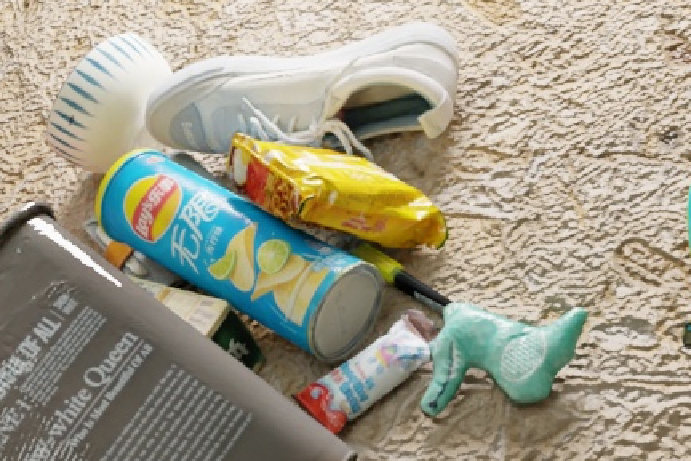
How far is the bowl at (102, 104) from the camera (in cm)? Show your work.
Edge pixels: (149, 42), (79, 168)
True size parallel to the image plane ≈ 11.5 cm
Size in pixels = √((149 − 79)² + (168 − 42)²) = 144 px
Focal length ≈ 1470 px
Depth = focal length × true size / size in pixels = 1470 × 11.5 / 144 = 117.4 cm
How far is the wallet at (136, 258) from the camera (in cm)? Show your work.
Edge pixels: (181, 152), (135, 276)
True size parallel to the image plane ≈ 9.9 cm
Size in pixels = √((181 − 135)² + (276 − 152)²) = 132 px
Depth = focal length × true size / size in pixels = 1470 × 9.9 / 132 = 110.2 cm
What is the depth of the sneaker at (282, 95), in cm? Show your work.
Edge pixels: (145, 101), (458, 78)
True size parallel to the image plane ≈ 23.1 cm
Size in pixels = √((458 − 145)² + (101 − 78)²) = 314 px
Depth = focal length × true size / size in pixels = 1470 × 23.1 / 314 = 108.1 cm
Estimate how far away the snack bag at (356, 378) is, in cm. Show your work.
Edge pixels: (311, 415), (433, 323)
True size parallel to the image plane ≈ 9.5 cm
Size in pixels = √((433 − 311)² + (415 − 323)²) = 153 px
Depth = focal length × true size / size in pixels = 1470 × 9.5 / 153 = 91.3 cm
